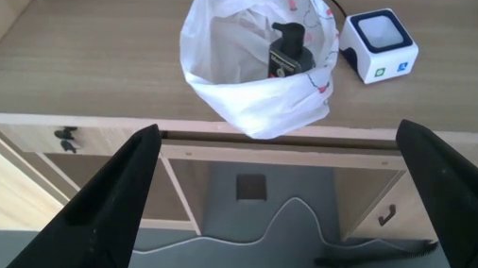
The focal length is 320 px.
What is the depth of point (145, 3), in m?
0.683
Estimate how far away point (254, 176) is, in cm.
124.0
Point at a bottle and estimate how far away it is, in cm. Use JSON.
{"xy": [291, 57], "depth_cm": 44.1}
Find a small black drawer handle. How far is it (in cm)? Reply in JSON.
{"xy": [384, 220], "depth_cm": 84.0}
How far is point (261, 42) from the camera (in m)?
0.588
